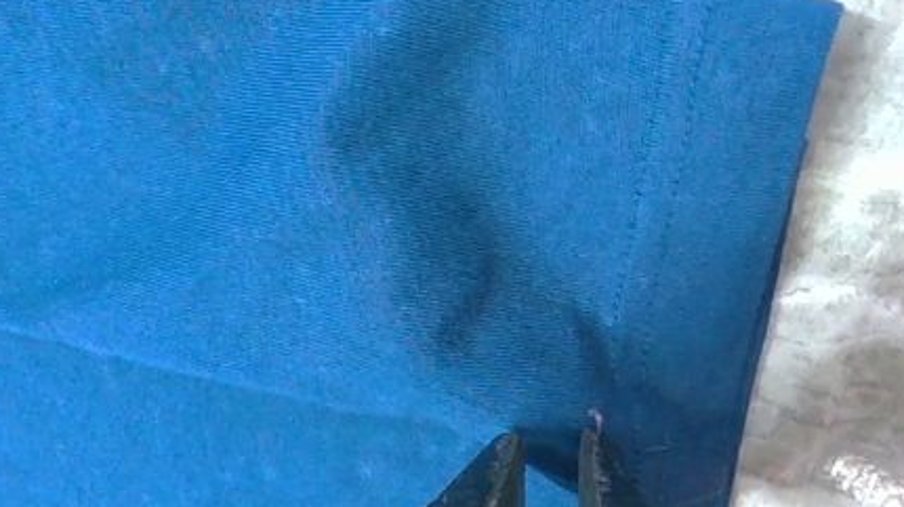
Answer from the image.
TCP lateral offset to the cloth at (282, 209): left: 2 in
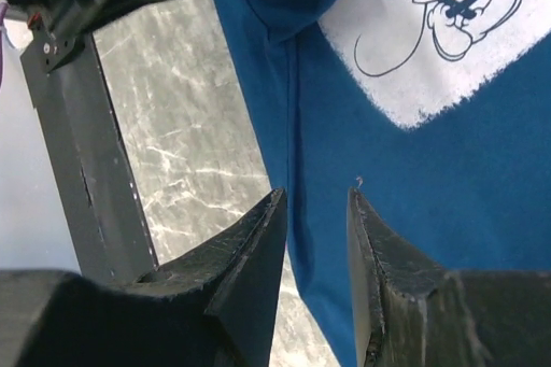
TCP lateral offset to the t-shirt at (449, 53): right: 3 in
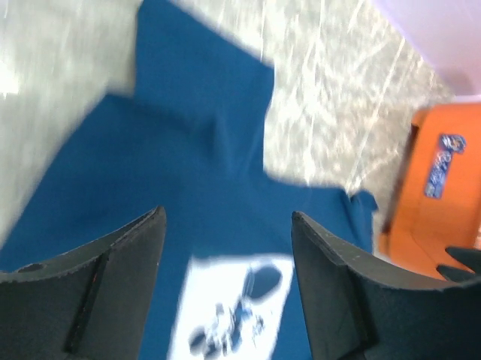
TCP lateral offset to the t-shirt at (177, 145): left: 2 in
